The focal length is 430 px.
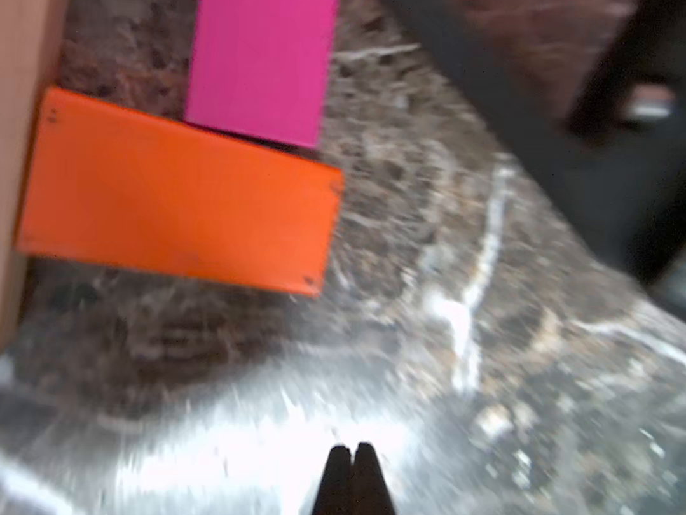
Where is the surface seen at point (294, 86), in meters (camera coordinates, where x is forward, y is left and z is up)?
(0.091, 0.011, 0.035)

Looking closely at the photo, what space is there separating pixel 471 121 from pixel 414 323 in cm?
6.0

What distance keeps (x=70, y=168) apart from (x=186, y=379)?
55mm

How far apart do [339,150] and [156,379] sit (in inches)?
2.79

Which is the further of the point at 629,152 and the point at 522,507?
the point at 522,507

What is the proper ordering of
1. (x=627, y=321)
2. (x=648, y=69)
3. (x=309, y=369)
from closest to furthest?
(x=648, y=69)
(x=309, y=369)
(x=627, y=321)

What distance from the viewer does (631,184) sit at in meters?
0.071

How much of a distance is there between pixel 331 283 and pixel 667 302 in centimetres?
7.6

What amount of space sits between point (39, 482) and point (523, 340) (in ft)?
0.469

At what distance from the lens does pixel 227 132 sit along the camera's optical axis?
3.55 inches

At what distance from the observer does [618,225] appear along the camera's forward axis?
7.3 cm

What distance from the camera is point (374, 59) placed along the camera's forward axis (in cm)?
11.2

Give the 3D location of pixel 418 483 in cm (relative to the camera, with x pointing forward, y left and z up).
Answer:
(14.6, -2.5, -6.9)

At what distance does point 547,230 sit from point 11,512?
0.539 feet

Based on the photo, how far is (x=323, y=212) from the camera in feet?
0.325

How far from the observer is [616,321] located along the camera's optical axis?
169 millimetres

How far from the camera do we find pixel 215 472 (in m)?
0.119

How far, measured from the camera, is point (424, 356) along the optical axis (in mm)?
137

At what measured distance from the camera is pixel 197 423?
114 millimetres

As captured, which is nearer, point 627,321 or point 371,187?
point 371,187

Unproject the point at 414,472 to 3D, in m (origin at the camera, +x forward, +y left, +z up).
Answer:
(0.144, -0.024, -0.065)

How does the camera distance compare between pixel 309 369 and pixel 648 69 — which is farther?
pixel 309 369

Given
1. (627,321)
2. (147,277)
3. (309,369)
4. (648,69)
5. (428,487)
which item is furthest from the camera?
(627,321)
